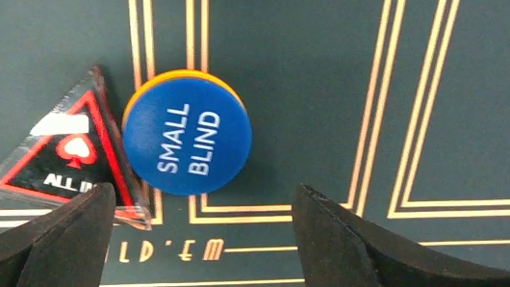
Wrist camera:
### How wide does the blue disc at (188, 127) measure, in cm? Don't use digits.
Five centimetres

